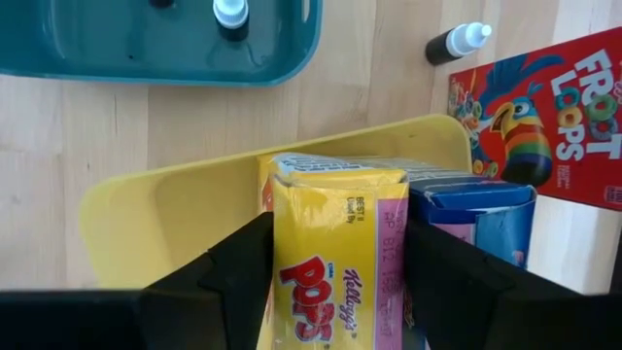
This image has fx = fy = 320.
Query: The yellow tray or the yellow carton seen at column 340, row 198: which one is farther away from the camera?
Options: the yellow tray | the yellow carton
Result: the yellow tray
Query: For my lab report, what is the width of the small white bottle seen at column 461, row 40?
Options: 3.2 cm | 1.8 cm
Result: 1.8 cm
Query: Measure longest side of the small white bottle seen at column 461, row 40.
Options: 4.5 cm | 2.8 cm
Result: 4.5 cm
